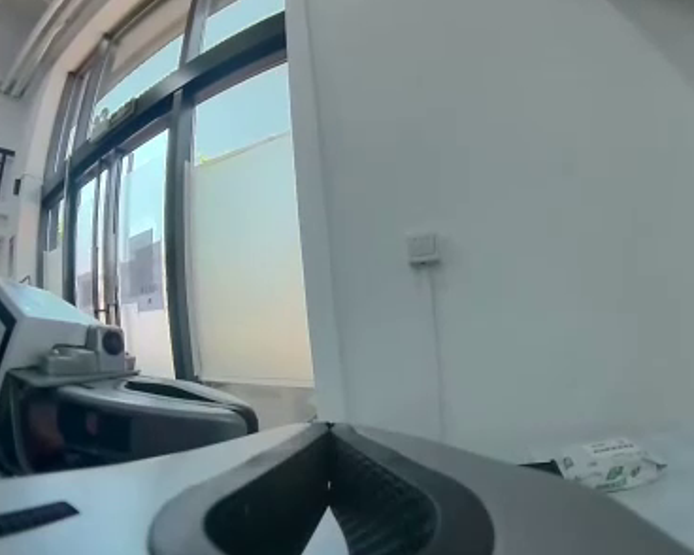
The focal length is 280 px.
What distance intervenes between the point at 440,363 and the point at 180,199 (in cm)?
162.3

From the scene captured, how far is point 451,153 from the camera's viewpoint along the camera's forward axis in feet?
2.566

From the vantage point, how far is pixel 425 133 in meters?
0.807

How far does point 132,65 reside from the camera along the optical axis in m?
1.947

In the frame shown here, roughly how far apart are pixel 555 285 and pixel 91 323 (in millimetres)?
915

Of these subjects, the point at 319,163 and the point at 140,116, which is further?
the point at 140,116

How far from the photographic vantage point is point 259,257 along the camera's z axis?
1.351 m

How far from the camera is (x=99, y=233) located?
179.1 centimetres

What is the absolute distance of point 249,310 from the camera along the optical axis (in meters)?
1.360

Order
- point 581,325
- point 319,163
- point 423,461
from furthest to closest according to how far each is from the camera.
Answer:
1. point 319,163
2. point 581,325
3. point 423,461

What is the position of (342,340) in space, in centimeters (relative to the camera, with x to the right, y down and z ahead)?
(-1.4, 19.3, 85.1)

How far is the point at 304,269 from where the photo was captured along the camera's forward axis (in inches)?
34.97

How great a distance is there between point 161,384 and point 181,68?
88.97 inches

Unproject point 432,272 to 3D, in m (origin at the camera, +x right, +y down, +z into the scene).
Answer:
(0.242, -0.014, 0.785)

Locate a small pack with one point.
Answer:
(608, 465)

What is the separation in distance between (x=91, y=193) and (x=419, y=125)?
8.805ft

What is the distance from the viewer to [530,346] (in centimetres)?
69.1

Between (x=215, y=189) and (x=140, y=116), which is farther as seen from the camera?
(x=140, y=116)
